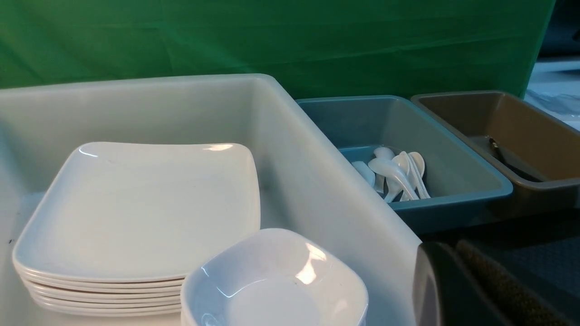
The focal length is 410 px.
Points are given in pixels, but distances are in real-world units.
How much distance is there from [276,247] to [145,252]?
15.3 cm

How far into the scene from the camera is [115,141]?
0.580m

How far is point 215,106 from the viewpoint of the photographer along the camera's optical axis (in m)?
0.606

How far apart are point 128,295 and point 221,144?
0.249m

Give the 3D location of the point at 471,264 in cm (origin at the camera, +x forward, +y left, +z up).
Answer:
(10.1, -4.4, -2.4)

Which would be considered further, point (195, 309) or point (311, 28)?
point (311, 28)

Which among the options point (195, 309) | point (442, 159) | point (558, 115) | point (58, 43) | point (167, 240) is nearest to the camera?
point (195, 309)

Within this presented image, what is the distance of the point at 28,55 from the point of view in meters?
0.534

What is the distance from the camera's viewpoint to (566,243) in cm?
56.6

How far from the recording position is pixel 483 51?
758 mm

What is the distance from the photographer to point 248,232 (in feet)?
1.455

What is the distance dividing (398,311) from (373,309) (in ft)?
0.114

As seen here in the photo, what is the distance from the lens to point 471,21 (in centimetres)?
70.8

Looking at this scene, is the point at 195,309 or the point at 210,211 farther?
the point at 210,211

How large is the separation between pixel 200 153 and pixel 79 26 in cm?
22.3

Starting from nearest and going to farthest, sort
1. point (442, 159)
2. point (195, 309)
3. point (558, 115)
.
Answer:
point (195, 309)
point (442, 159)
point (558, 115)

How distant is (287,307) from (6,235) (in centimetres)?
38.7

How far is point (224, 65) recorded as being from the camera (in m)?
0.621

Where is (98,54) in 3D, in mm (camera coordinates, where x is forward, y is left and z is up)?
(559, 263, 155)

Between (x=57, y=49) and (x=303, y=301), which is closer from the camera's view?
(x=303, y=301)

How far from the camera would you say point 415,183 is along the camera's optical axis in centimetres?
64.9

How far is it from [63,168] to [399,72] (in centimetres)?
54.9

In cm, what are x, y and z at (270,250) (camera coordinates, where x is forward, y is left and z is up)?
(35.7, 1.9, -7.2)
